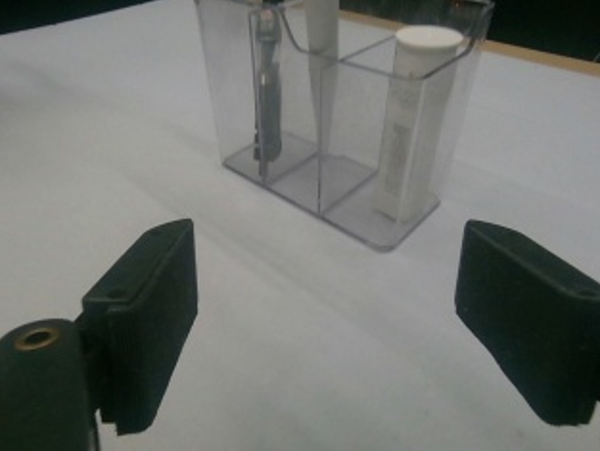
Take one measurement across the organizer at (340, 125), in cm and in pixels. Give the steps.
Real size ≈ 13.1 cm
Edge pixels: (216, 120), (461, 122)
Apparent size = √((461 - 216)² + (122 - 120)²) = 245 px
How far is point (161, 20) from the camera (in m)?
0.532
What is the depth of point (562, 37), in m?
1.532
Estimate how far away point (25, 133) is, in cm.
30.7
